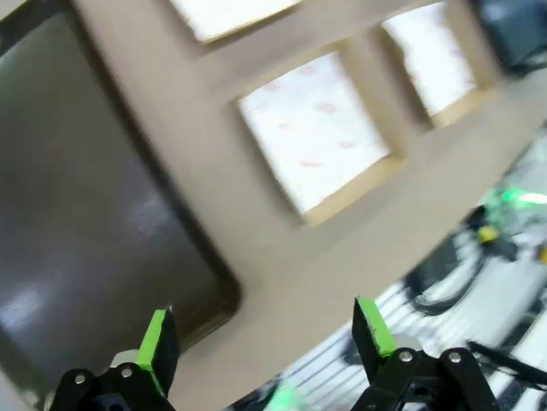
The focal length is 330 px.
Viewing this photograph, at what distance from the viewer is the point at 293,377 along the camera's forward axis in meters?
0.504

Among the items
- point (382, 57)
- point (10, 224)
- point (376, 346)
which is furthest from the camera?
point (382, 57)

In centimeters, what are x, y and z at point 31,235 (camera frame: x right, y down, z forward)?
(-24.2, 3.0, 26.4)

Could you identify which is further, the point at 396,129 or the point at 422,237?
the point at 422,237

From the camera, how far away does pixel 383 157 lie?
34.9cm

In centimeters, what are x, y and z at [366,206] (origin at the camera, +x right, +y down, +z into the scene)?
(10.5, 0.1, 36.0)

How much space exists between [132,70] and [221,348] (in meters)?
0.300

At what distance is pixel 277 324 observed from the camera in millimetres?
341

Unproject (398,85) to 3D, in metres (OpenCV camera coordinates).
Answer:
(0.151, -0.145, 0.359)

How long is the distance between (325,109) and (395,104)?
9.8 centimetres

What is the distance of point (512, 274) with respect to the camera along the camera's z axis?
2.132 ft

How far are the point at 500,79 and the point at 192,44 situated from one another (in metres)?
0.463

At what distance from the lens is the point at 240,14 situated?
0.303 meters

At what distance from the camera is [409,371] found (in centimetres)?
8.3

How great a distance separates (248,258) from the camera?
1.075ft

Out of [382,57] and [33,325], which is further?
[382,57]

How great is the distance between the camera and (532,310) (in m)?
0.690

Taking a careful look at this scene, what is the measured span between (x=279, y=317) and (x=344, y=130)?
0.696 ft

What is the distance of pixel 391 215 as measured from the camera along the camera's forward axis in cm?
37.0

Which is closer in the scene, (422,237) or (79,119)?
(79,119)

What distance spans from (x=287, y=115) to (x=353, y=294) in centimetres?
21.4

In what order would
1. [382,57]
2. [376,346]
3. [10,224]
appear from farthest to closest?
[382,57] > [10,224] > [376,346]

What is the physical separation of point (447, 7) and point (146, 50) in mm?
397
